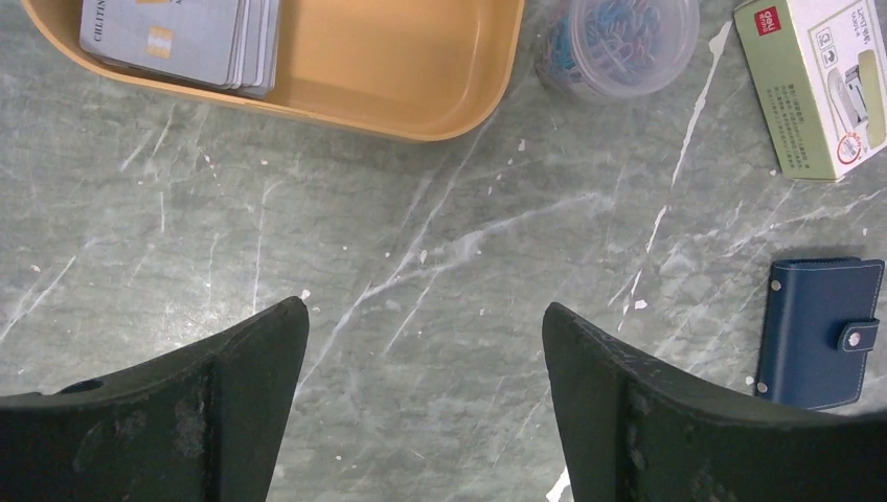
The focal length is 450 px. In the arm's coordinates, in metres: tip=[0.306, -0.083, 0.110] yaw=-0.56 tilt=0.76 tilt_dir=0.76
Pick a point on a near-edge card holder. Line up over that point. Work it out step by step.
Near-edge card holder: at (820, 323)
Spot straight below the gripper: (389, 256)
Error right in the picture ≈ 0.283 m
Error up in the picture ≈ -0.048 m
Picture right, in the arm's axes = (cos(yaw), sin(yaw)) = (cos(-0.56), sin(-0.56)) = (0.847, -0.531)
Picture up, in the arm's axes = (-sin(yaw), cos(yaw)) = (0.531, 0.847)
Move = error right × picture right + error up × picture up = 0.283 × (0.847, -0.531) + (-0.048) × (0.531, 0.847) = (0.214, -0.191) m
Goal = tip + move = (0.306, -0.083) + (0.214, -0.191) = (0.520, -0.274) m
Distance to move = √(0.214² + (-0.191)²) = 0.287 m
Lined up to begin with (within 0.02 m)? 0.287 ≥ 0.02, so no
